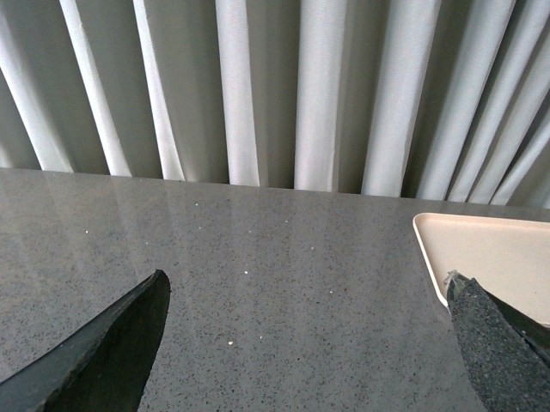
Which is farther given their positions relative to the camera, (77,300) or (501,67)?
(501,67)

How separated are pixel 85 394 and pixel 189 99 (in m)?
0.605

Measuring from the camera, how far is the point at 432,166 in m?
0.612

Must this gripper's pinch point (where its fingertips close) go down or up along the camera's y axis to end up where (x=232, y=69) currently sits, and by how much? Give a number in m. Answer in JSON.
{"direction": "up", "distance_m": 0.253}

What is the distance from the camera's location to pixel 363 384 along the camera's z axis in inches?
13.04

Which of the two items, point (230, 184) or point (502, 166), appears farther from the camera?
point (230, 184)

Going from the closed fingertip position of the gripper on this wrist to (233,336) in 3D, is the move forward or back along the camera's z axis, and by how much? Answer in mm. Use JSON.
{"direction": "forward", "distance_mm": 272}

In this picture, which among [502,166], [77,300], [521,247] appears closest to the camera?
[77,300]

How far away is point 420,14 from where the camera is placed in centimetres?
47.4

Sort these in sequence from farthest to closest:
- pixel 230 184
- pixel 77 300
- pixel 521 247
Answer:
pixel 230 184 > pixel 521 247 > pixel 77 300

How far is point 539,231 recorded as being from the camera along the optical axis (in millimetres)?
558

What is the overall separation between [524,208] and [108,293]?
0.703 m

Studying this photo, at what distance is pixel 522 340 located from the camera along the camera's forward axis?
72mm

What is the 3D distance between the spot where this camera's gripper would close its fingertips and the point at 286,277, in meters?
0.362

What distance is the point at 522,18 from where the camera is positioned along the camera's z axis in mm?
446

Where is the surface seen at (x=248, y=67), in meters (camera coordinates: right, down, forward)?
(-0.041, -0.232, 0.550)

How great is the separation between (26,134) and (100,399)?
0.842 meters

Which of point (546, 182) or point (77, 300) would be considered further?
point (546, 182)

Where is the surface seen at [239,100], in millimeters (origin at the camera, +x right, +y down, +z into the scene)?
(-60, -190, 589)

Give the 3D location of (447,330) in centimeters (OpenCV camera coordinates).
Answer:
(19.7, 13.5, 38.7)

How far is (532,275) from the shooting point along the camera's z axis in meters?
0.468

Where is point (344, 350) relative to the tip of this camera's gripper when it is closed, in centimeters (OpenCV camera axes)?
(6.5, 12.7, 26.0)

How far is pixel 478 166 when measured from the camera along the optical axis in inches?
23.04

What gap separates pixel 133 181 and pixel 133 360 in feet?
2.214

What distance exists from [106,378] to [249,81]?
553 millimetres

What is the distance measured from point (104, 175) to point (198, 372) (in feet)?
1.749

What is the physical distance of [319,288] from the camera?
439 mm
